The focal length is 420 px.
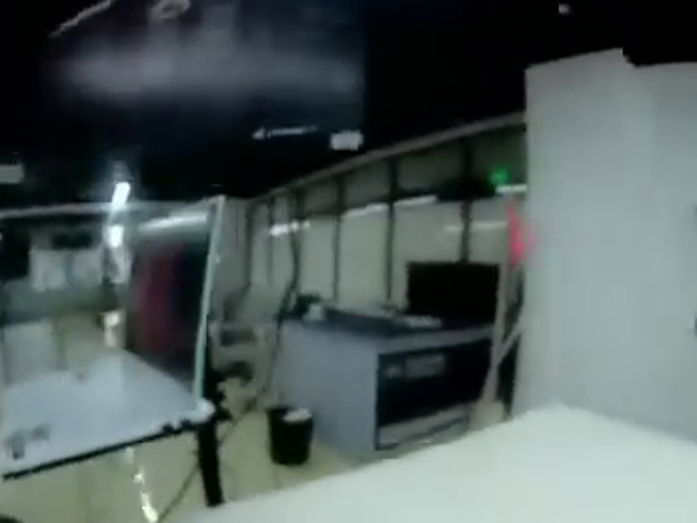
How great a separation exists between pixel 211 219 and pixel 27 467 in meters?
0.334

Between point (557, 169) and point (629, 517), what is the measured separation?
2544 millimetres

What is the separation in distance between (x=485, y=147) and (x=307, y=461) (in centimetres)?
293.6

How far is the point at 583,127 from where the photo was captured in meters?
2.383

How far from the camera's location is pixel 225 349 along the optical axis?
10.729 feet

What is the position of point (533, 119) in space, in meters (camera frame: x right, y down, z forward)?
(1.236, -1.049, 2.645)

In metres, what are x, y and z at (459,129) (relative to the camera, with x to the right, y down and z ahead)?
(0.952, -1.212, 3.578)

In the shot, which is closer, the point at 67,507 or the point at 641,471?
the point at 641,471

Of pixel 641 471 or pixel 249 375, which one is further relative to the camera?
pixel 249 375

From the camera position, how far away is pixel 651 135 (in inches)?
80.53

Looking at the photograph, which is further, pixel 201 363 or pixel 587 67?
pixel 587 67

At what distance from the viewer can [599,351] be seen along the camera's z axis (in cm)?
224.4

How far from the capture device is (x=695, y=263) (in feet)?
5.998

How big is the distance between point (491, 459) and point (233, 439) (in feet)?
6.934

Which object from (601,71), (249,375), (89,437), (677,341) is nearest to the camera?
(89,437)

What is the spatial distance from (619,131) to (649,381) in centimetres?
154.8

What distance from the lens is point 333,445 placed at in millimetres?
2246

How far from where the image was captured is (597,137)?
7.605ft

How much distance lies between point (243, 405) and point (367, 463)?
1.252m

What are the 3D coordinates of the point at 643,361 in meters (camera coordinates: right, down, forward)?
(1.739, 0.485, 2.017)

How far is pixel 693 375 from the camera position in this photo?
175.7 centimetres

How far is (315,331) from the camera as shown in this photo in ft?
7.809

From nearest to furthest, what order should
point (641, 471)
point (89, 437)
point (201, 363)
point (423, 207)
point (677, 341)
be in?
point (89, 437) < point (201, 363) < point (641, 471) < point (677, 341) < point (423, 207)
